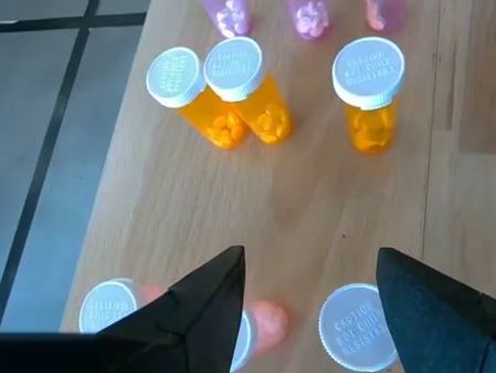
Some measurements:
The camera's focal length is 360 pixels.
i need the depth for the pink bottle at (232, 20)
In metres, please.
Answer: 0.214 metres
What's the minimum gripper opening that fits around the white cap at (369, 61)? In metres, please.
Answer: 0.025 metres
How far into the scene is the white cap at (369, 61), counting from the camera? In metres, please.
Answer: 0.130 metres
